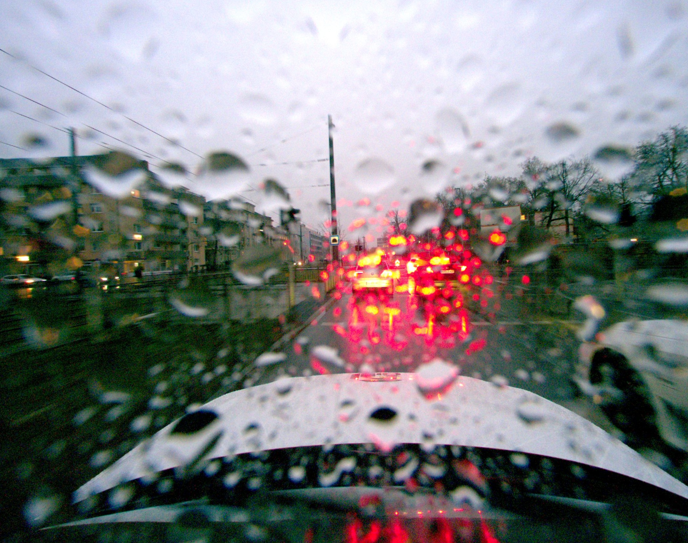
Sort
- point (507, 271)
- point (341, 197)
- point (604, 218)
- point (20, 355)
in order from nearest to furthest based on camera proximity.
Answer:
point (20, 355)
point (604, 218)
point (341, 197)
point (507, 271)

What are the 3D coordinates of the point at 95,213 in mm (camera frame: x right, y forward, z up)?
(-35696, 47932, 8430)

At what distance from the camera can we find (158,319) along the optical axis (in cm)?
775

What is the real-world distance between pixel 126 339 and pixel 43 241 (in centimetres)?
5847

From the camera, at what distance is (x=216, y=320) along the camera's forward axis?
7.71m

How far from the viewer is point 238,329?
6490mm

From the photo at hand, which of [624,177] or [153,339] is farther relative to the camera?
[624,177]

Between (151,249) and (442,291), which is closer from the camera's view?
(442,291)

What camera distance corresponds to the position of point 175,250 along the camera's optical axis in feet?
193

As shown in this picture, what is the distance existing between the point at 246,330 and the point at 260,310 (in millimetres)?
934

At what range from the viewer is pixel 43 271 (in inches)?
1955

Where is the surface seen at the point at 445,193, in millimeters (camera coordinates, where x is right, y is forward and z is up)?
(22925, 65838, 17118)

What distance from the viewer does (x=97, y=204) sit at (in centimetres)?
4792

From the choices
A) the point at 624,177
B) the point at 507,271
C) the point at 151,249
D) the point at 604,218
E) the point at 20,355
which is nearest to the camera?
the point at 20,355

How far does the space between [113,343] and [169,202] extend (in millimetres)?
60554

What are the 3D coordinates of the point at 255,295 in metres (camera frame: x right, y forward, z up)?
(-2.01, 7.48, -0.54)

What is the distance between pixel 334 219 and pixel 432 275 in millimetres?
18112

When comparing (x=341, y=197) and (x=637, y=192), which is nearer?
(x=341, y=197)

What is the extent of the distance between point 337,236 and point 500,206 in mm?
39973

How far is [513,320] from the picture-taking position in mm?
6865

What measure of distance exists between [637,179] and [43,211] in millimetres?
88074

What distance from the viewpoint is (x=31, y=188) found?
160ft

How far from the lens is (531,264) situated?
100ft
